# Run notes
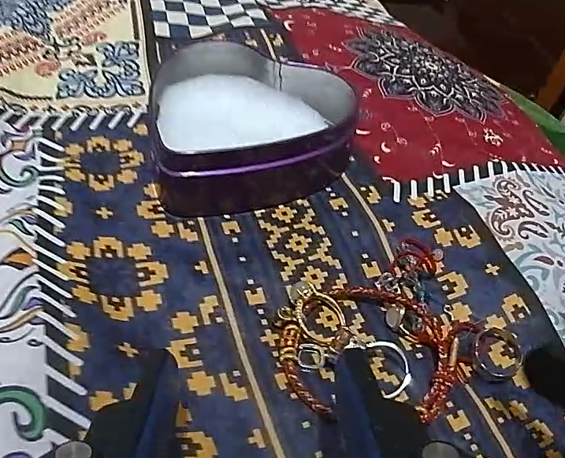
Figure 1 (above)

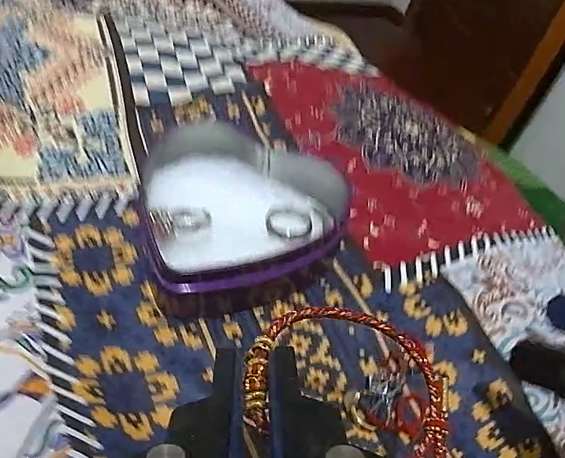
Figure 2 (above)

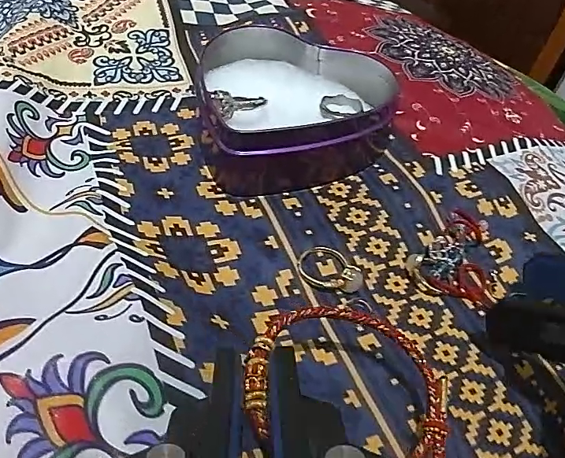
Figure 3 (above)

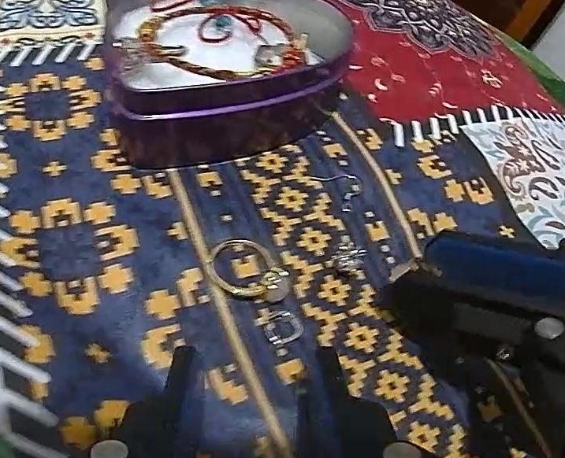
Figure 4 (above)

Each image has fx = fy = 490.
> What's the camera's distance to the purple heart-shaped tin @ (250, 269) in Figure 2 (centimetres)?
19.4 centimeters.
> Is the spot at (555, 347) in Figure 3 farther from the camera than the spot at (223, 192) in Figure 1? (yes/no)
No.
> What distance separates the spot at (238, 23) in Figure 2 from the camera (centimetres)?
51.4 centimeters.
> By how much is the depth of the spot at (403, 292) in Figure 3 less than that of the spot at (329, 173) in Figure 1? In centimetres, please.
3.3 centimeters.
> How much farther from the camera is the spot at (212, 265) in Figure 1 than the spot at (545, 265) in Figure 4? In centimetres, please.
6.3 centimeters.
